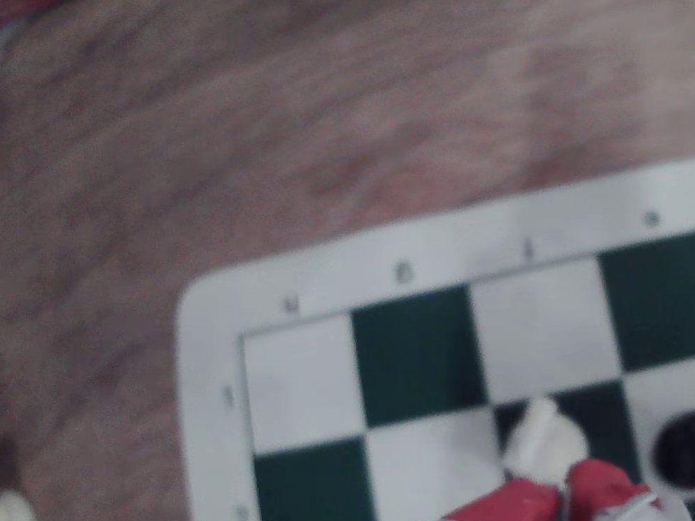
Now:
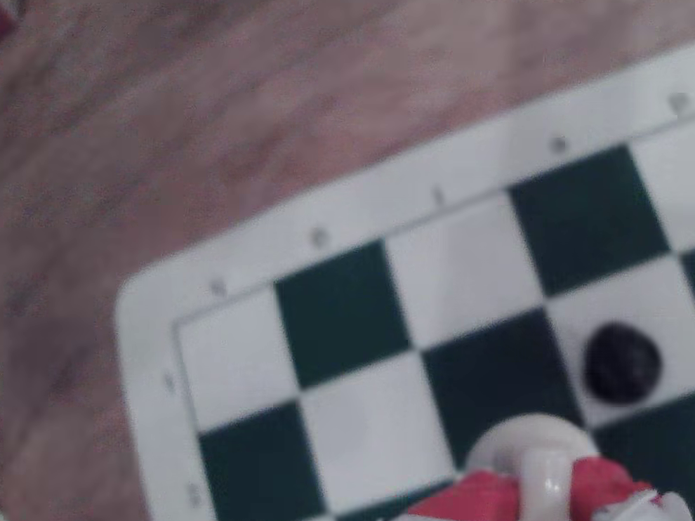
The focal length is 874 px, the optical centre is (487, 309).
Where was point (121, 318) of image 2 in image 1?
[182, 319]
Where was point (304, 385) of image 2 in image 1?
[371, 424]
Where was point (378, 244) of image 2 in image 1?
[462, 289]
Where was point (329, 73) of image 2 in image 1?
[430, 104]
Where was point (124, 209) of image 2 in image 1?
[196, 206]
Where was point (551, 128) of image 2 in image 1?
[645, 200]
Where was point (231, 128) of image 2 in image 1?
[320, 142]
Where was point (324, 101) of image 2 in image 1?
[422, 133]
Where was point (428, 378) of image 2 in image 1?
[499, 437]
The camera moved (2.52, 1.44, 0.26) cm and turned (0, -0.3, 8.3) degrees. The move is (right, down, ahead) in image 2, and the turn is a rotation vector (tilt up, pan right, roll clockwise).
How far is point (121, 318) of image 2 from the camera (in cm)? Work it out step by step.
Match in image 1: (182, 319)
Lens distortion: too large to triangulate
Depth by eye ~ 26.7 cm
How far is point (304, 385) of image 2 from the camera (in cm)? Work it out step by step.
Match in image 1: (371, 424)
Lens distortion: small
Without the rotation = (371, 424) rotated by (0, 0.3, -8.3) degrees = (393, 439)
Shift in x = 393 - 304 = 89 px
Pixels from centre = 393 - 487 = -94 px
Depth = (focal length * move right - pixels from centre * move ahead) / shift = (874 * 2.52 - (-94) * 0.26) / 89 = (2202.48 - (-24.44)) / 89 = 2226.92 / 89 = 25.0 cm
